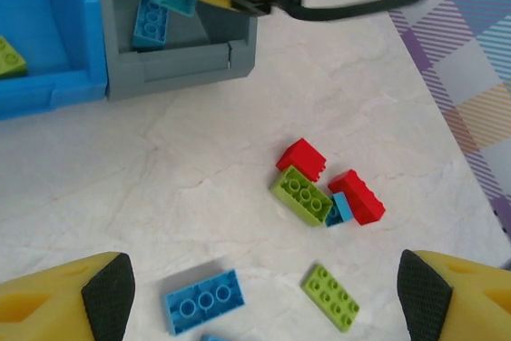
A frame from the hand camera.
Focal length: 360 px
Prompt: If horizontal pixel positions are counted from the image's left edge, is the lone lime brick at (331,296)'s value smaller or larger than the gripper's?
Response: Larger

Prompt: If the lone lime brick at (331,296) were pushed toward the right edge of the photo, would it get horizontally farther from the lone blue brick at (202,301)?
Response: Yes

